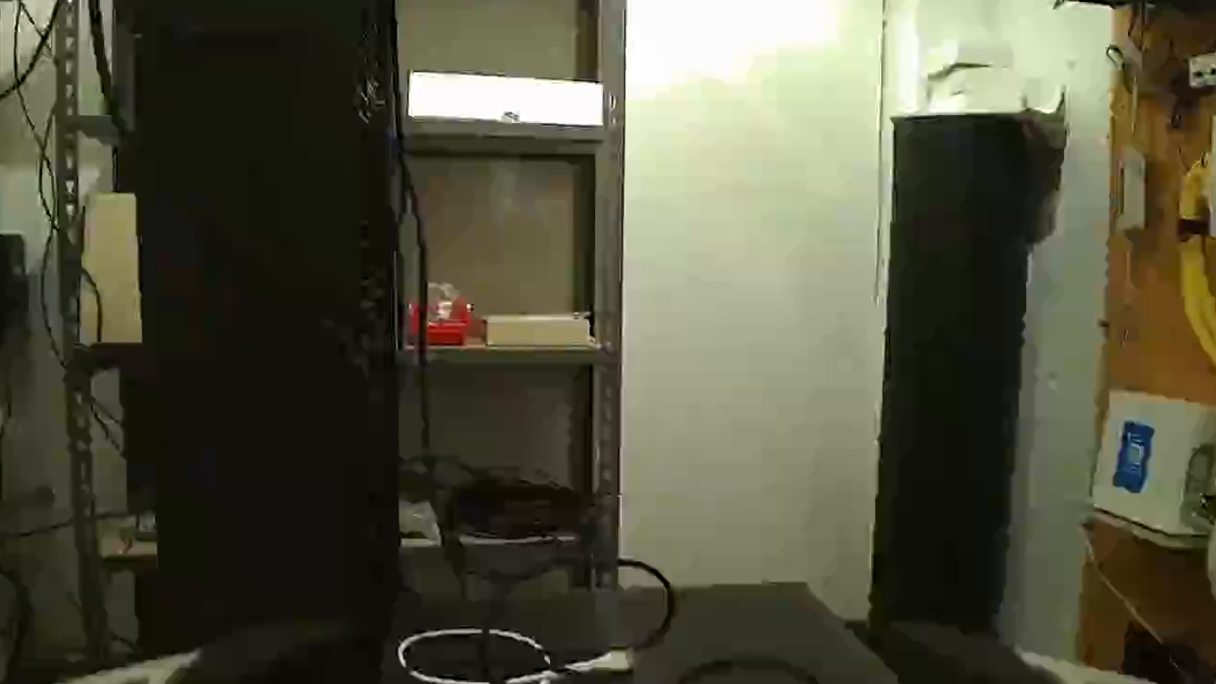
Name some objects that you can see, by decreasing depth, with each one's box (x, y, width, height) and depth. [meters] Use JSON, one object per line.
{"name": "white box", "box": [483, 313, 112, 35], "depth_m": 1.628}
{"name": "white box", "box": [408, 72, 195, 58], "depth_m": 1.565}

